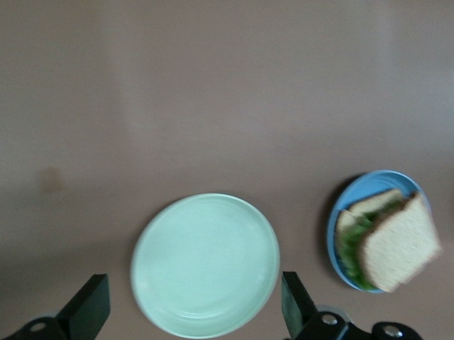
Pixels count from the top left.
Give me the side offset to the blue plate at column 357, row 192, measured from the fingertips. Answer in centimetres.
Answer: 23.7cm right
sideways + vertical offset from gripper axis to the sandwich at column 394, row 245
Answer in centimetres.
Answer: 28.3cm right; 7.9cm down
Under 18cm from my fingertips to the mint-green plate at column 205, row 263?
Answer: no
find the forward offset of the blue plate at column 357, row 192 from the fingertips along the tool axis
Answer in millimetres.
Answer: approximately 304mm
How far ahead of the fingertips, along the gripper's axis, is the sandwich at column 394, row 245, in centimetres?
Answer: approximately 27.3cm
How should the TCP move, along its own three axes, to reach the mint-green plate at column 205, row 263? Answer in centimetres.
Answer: 0.4cm left; 9.1cm down; 23.6cm forward
